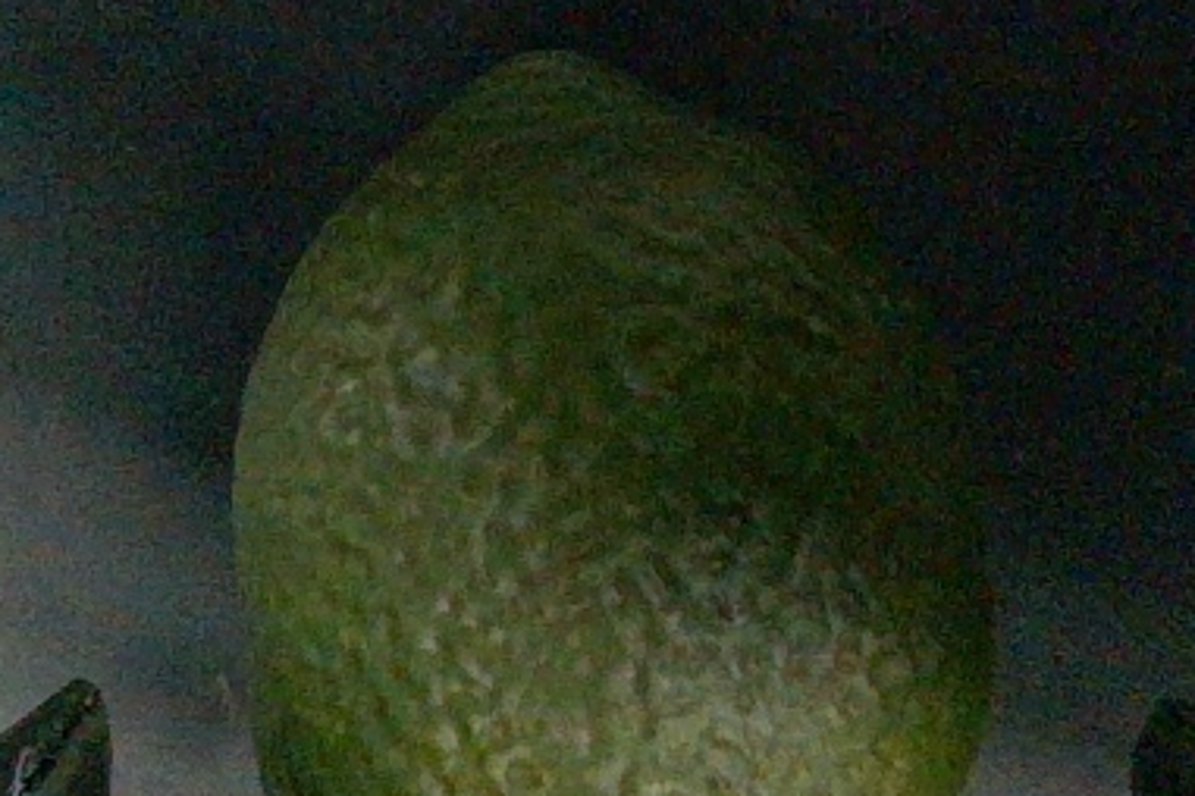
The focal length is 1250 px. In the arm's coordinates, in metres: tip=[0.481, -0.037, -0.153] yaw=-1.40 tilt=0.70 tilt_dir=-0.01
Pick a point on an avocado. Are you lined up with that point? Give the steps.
Avocado: pixel (613, 597)
Going straight down, the gripper lands at: (616, 736)
Offset right in the picture ≈ -0.006 m
Offset up in the picture ≈ 0.010 m
Picture right, in the arm's axes = (cos(yaw), sin(yaw)) = (cos(-1.40), sin(-1.40)) = (0.170, -0.985)
Picture up, in the arm's axes = (-sin(yaw), cos(yaw)) = (0.985, 0.170)
Move = offset right · picture right + offset up · picture up = -0.006 · (0.170, -0.985) + 0.010 · (0.985, 0.170) = (0.009, 0.008) m
Target = tip + move = (0.481, -0.037) + (0.009, 0.008) = (0.490, -0.029) m
Length of the move = √(0.009² + 0.008²) = 0.012 m
Lined up (within 0.02 m)? 0.012 < 0.02, so yes
